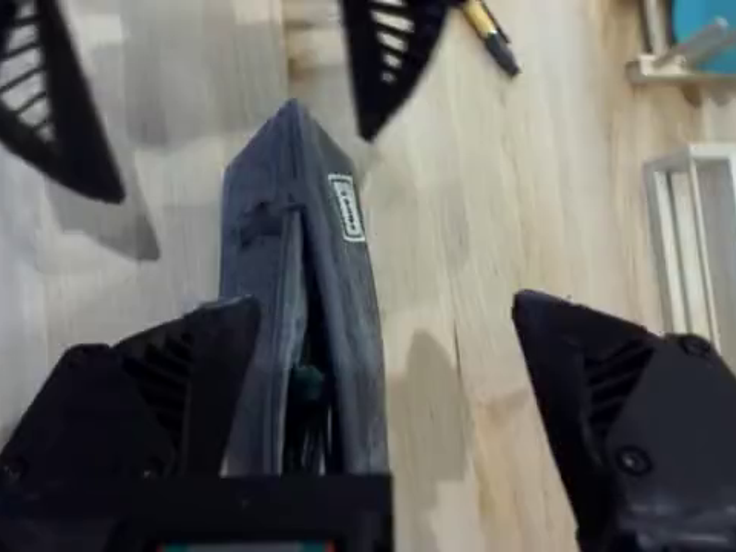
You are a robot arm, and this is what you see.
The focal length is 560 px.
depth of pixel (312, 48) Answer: approx. 13.7 inches
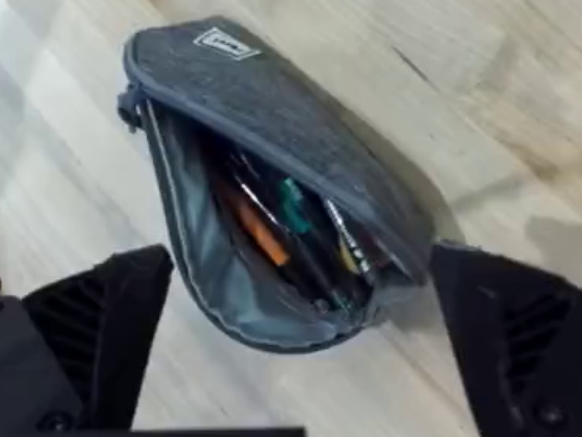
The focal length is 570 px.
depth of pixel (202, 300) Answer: approx. 12.6 inches
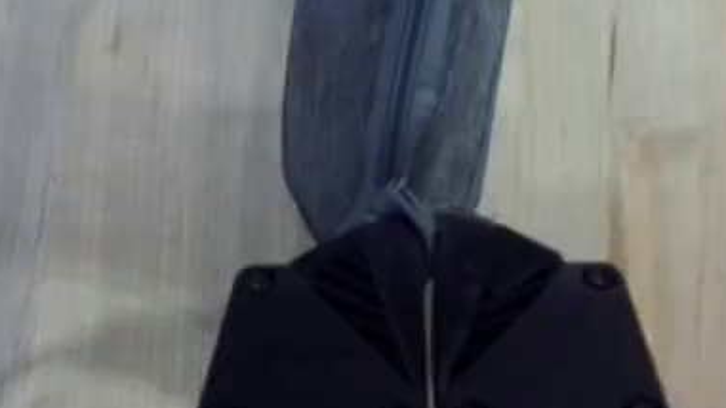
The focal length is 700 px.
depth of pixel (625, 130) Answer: approx. 12.1 inches
